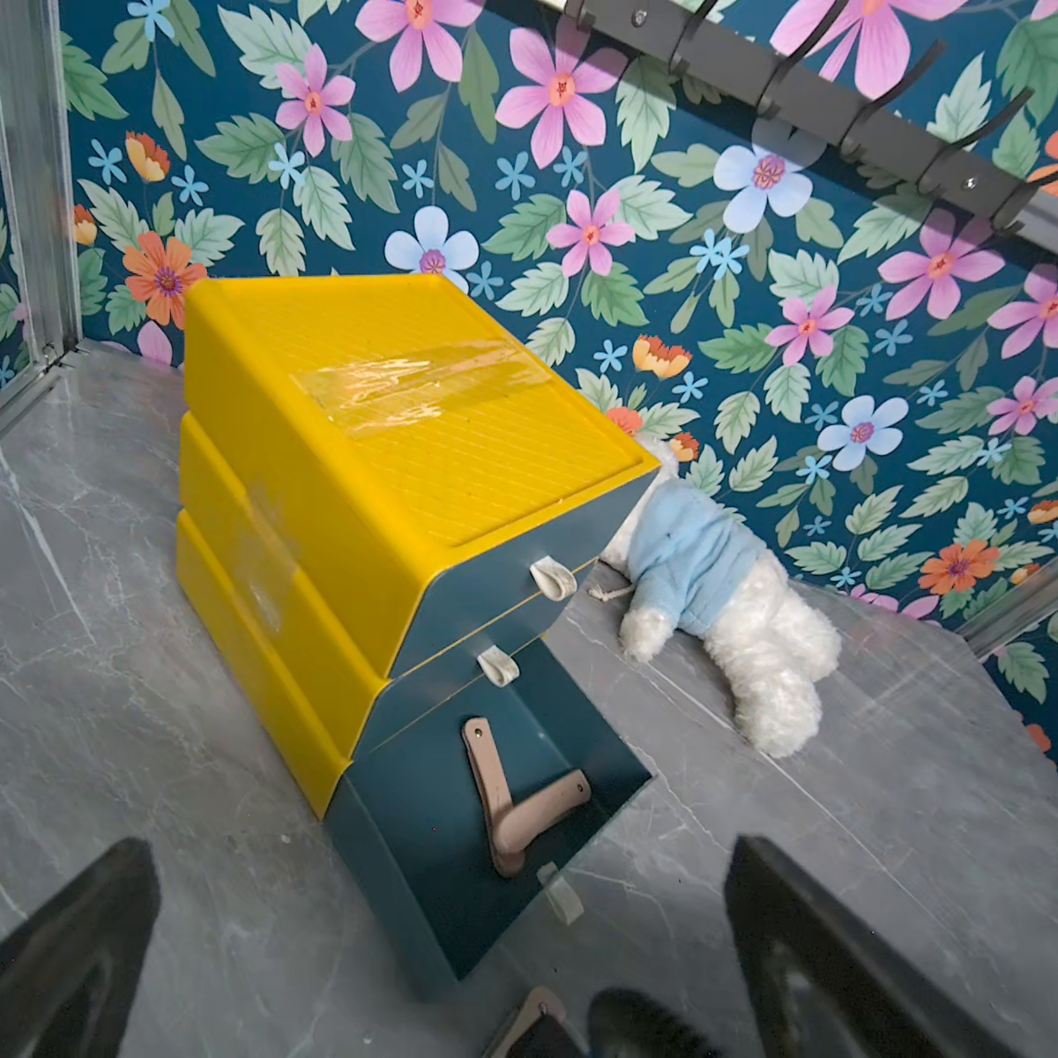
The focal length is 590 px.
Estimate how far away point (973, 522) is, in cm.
73.0
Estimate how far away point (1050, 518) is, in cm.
71.9
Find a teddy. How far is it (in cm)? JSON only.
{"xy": [713, 589], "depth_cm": 54.2}
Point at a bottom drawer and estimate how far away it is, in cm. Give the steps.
Position in the image: (402, 821)
Endpoints: (369, 901), (599, 716)
Apparent span = √((599 − 369)² + (901 − 716)²) = 295 px
Real span ≈ 19.4 cm
Distance from the camera = focal length × real span / apparent span = 590 × 19.4 / 295 = 38.8 cm
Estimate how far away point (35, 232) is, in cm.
53.7
